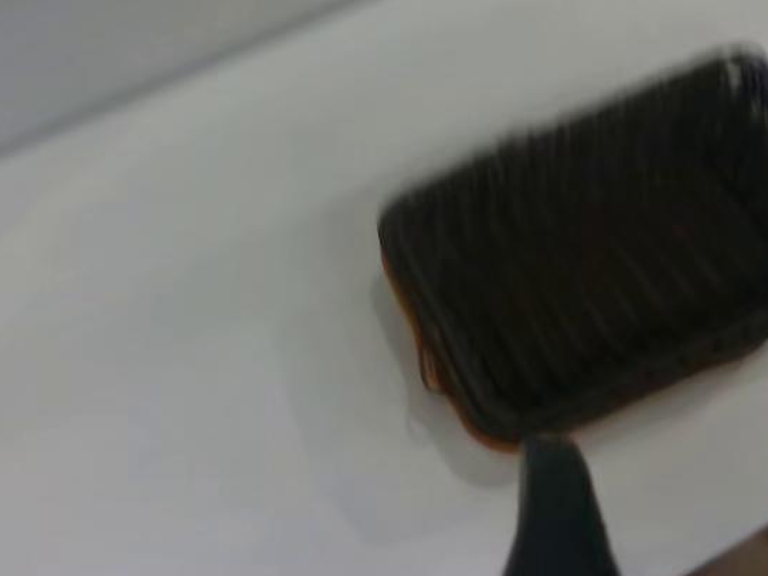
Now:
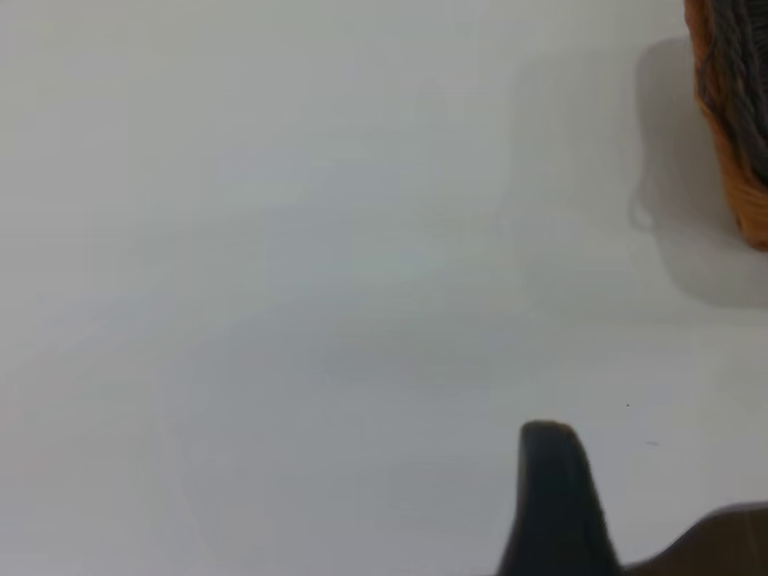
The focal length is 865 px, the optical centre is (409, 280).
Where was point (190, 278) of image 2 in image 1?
out of view
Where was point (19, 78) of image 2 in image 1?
out of view
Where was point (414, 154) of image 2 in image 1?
[219, 455]
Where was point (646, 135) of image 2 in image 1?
[398, 364]
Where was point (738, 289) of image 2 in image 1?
[510, 477]
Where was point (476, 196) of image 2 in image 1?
[285, 473]
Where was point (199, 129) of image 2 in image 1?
[17, 506]
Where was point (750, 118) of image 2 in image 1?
[470, 407]
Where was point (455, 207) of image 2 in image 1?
[271, 491]
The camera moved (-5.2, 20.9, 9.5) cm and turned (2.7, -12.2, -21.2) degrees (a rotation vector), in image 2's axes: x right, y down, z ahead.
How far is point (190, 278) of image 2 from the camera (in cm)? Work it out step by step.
Same point in image 1: out of view, so can't triangulate
Depth ≈ 53.5 cm
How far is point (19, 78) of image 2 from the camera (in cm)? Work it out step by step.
Same point in image 1: out of view, so can't triangulate
Depth ≈ 61.7 cm
